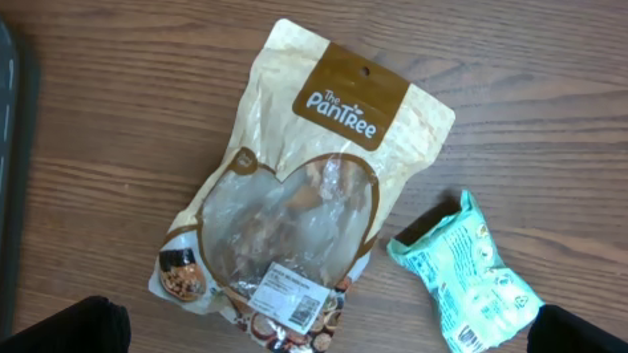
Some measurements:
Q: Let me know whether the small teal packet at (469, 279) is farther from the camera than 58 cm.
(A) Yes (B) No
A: B
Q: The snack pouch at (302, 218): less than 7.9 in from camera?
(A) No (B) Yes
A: A
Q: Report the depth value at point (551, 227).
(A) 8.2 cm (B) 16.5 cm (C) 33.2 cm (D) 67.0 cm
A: C
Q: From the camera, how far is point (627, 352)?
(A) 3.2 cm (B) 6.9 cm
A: B
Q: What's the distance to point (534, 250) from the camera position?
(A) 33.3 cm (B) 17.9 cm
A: A
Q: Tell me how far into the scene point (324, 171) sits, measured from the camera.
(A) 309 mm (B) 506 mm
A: A
